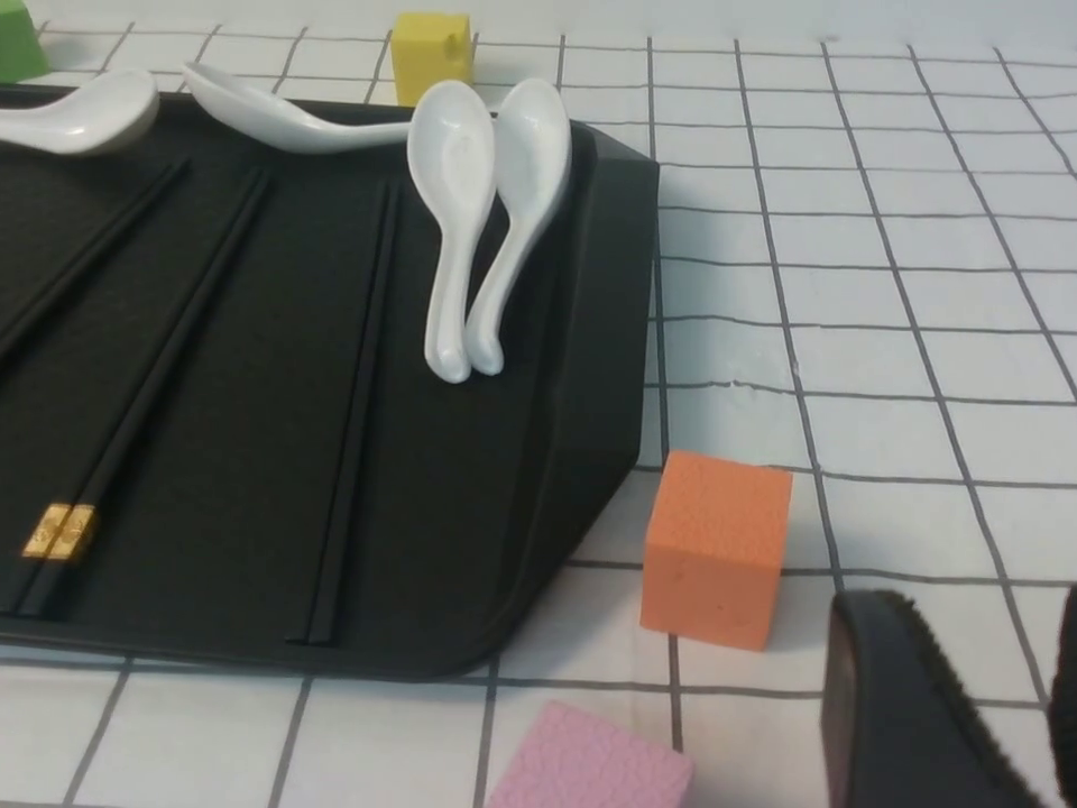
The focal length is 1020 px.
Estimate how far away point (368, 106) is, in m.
0.514
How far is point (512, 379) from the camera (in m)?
0.367
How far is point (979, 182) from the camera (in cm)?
47.5
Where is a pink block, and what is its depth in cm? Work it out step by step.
Location: (586, 764)
Endpoints: (514, 755), (684, 755)
Apparent size = 684 - 514 = 170 px
Real size ≈ 3.8 cm
Distance from the camera = focal length · real size / apparent size = 1020 · 3.8 / 170 = 22.8 cm
